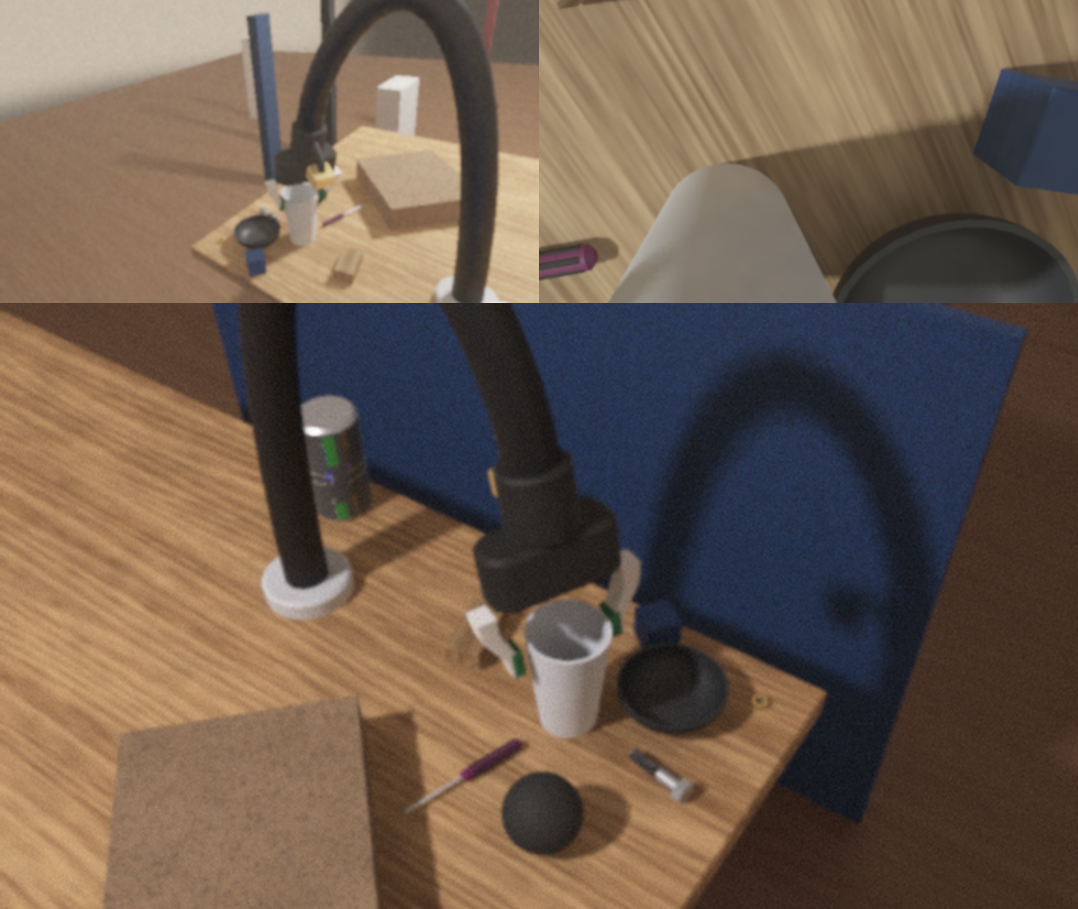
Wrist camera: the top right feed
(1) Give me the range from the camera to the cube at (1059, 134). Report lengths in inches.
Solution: Around 6.8 inches.
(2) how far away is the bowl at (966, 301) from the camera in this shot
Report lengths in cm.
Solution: Roughly 22.8 centimetres from the viewpoint.
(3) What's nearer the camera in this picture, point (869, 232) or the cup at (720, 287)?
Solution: Closer: the cup at (720, 287)
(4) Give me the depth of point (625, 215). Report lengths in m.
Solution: Roughly 0.197 metres.
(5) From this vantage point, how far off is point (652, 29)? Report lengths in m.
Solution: I'd say 0.176 metres.
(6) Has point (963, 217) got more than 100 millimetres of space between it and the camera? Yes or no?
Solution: yes
